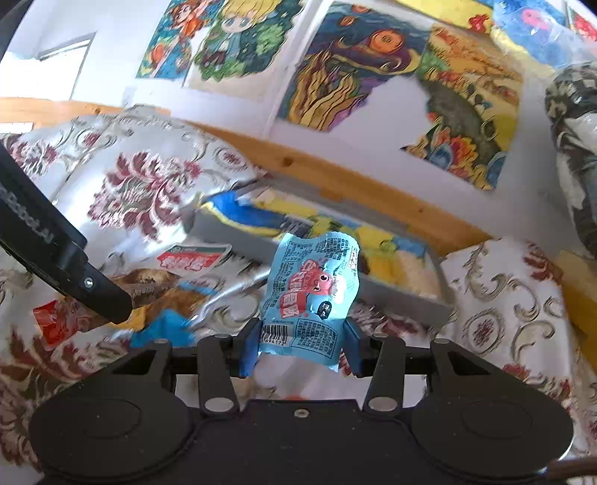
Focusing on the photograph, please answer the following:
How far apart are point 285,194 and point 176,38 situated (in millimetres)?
640

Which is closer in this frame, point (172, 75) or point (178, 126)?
point (178, 126)

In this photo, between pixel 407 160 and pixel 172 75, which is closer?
pixel 407 160

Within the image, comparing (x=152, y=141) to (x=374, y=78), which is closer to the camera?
(x=152, y=141)

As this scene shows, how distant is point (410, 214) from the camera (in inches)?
20.03

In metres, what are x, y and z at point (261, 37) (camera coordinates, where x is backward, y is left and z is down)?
(-0.539, 0.103, -0.555)

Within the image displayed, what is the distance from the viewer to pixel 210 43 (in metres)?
0.569

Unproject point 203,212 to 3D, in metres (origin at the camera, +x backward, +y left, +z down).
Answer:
(-0.338, 0.126, -0.057)

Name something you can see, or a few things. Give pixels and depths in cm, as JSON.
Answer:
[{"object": "tray", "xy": [403, 299], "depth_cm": 30.2}, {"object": "light blue snack packet", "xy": [313, 295], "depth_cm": 13.6}]

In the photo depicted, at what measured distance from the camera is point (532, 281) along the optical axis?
28.5 cm

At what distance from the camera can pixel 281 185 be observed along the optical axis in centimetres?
55.5

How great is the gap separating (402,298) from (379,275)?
0.289 feet

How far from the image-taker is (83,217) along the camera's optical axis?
26.9 centimetres

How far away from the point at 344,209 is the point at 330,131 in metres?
0.187

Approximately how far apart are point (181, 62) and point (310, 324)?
2.742 feet

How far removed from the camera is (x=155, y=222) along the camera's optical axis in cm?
33.9

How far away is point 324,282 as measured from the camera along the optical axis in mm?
141

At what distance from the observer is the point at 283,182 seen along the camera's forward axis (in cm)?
55.5
